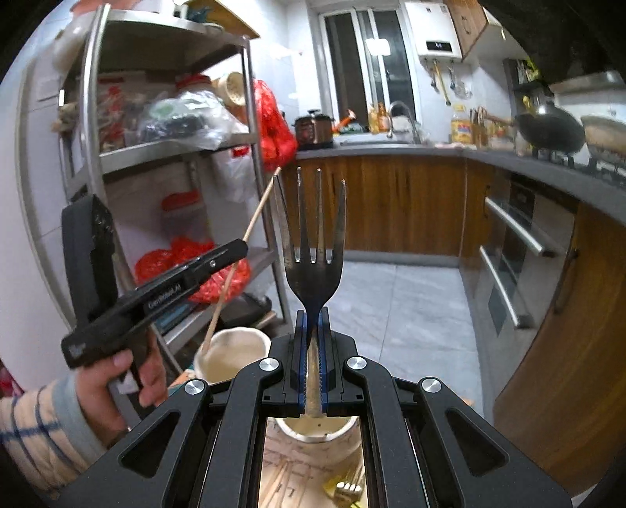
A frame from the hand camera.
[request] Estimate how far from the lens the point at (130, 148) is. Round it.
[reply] It's roughly 0.3 meters from the lens.
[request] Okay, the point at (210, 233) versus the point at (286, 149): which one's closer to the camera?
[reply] The point at (210, 233), by the look of it.
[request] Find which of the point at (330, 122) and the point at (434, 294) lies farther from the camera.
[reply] It would be the point at (330, 122).
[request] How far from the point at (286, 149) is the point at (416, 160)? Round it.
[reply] Somewhere around 0.8 meters.
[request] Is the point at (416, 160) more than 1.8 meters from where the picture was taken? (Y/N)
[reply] N.
